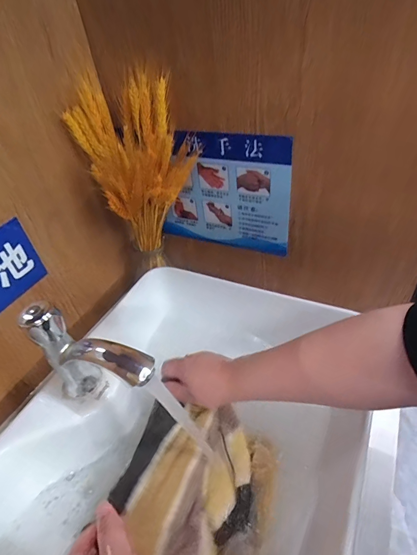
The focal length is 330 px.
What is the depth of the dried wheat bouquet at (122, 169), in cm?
50.9
